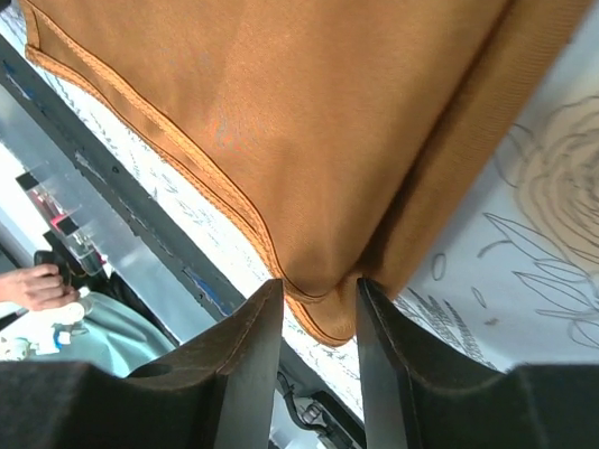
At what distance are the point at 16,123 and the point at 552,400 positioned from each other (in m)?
0.63

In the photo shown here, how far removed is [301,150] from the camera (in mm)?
127

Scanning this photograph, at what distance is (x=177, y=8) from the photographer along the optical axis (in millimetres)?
134

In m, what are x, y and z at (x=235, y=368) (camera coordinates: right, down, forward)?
(-0.011, 0.025, 0.075)

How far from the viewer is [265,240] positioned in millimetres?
173

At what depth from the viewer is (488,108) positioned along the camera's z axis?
3.16 inches

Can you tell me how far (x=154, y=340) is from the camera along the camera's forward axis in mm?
1026

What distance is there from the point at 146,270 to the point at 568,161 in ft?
1.65

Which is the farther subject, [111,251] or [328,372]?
[111,251]

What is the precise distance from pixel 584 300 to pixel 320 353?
0.569ft

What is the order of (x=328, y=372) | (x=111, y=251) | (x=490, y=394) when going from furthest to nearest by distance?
(x=111, y=251) > (x=328, y=372) > (x=490, y=394)

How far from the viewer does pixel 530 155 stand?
0.270 feet

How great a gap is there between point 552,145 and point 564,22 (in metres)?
0.02

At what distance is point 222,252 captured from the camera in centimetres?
26.1

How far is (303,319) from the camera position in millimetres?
178

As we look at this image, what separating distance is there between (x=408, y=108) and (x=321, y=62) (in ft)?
0.08

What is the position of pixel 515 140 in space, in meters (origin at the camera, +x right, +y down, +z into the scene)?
(0.042, -0.016, 0.083)

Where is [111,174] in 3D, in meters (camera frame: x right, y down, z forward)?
(-0.143, -0.038, 0.343)

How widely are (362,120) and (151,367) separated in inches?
2.64

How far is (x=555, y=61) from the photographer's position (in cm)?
6.9

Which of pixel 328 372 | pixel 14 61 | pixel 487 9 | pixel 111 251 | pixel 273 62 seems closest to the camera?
pixel 487 9

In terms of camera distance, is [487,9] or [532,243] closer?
[487,9]

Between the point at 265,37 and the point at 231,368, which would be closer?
the point at 231,368
